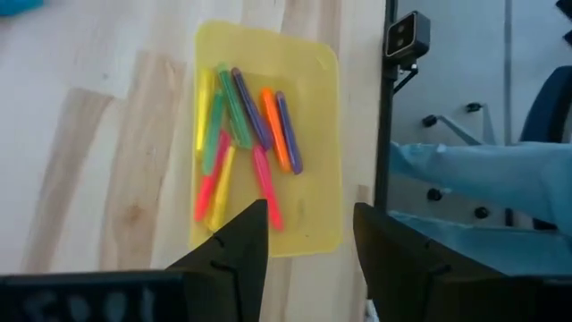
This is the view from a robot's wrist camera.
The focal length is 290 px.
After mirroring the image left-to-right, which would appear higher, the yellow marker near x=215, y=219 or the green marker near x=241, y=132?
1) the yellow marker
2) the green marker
2)
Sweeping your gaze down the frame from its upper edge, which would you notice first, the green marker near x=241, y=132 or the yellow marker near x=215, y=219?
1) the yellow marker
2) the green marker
2)
